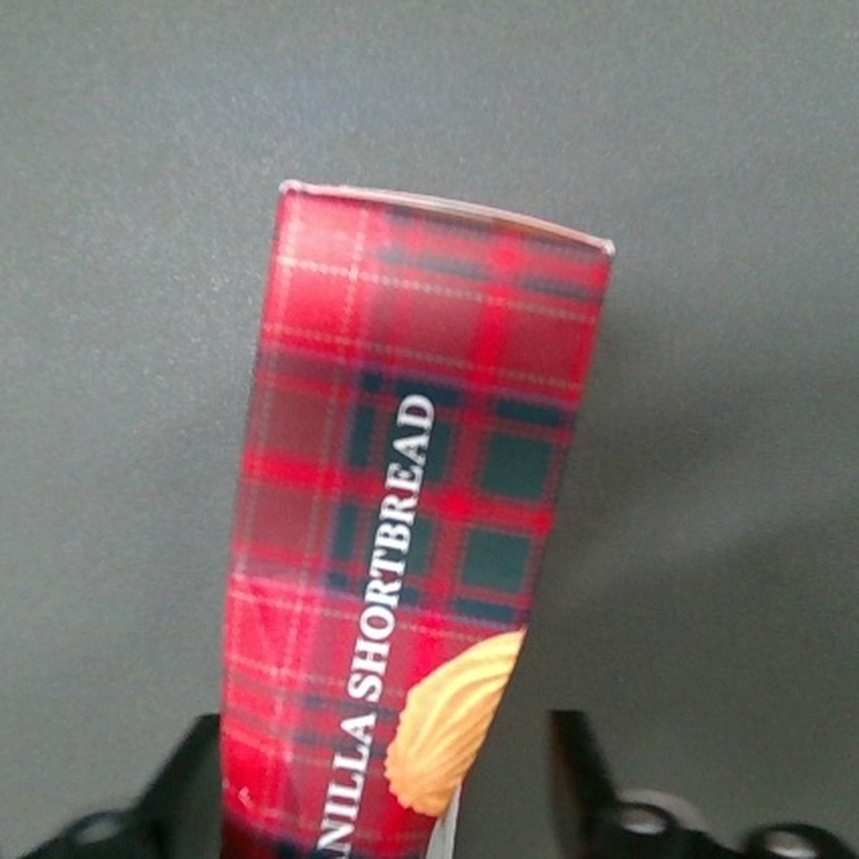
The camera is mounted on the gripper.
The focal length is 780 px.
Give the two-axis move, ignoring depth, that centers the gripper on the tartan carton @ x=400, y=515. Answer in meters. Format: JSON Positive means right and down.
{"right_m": 0.006, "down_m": -0.059}

